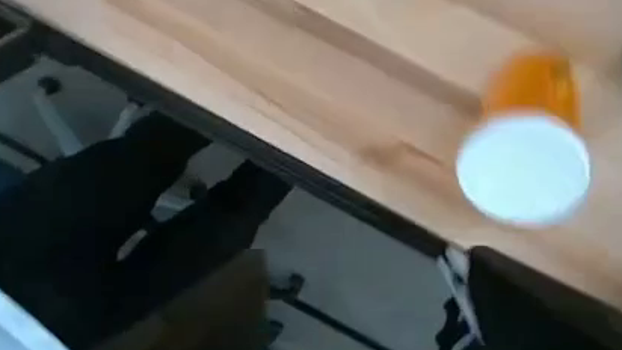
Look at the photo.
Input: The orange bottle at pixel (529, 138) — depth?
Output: The distance from the camera to the orange bottle at pixel (529, 138) is 16.4 centimeters.
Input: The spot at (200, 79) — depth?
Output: The distance from the camera to the spot at (200, 79) is 29.7 centimeters.
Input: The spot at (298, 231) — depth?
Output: The distance from the camera to the spot at (298, 231) is 161.5 centimeters.
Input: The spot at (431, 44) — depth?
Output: The distance from the camera to the spot at (431, 44) is 22.6 centimeters.
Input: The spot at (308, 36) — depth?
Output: The distance from the camera to the spot at (308, 36) is 25.0 centimeters.
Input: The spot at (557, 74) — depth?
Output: The distance from the camera to the spot at (557, 74) is 19.9 centimeters.
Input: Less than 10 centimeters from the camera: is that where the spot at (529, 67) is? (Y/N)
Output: N
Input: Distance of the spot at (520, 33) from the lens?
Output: The range from the camera to the spot at (520, 33) is 20.8 centimeters.
